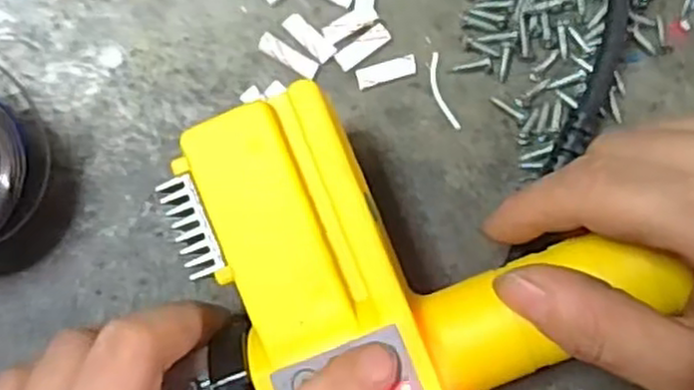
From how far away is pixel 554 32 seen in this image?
0.267 meters

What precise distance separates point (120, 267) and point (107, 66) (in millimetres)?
71

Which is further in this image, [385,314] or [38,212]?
[38,212]

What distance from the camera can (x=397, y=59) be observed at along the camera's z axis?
267 mm

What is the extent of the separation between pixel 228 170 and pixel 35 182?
0.286 ft

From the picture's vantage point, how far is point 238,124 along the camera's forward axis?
21.2cm

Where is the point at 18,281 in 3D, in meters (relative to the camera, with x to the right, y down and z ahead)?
(-0.113, 0.030, 0.253)

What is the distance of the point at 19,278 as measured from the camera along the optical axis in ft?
0.831

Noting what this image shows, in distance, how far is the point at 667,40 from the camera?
10.63 inches

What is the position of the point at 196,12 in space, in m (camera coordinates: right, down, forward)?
(-0.054, -0.065, 0.268)

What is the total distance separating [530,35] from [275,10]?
0.302ft

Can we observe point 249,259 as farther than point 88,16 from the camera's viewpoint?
No

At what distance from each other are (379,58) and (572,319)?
4.86 inches

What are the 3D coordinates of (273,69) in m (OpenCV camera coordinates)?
(-0.026, -0.044, 0.265)

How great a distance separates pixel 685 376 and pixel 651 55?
13.4 centimetres

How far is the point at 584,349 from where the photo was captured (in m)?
0.185

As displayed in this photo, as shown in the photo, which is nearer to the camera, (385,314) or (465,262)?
(385,314)

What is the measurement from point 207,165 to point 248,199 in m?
0.015

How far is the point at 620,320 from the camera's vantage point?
182 mm

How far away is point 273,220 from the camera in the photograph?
208mm

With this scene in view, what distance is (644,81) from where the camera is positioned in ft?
0.883
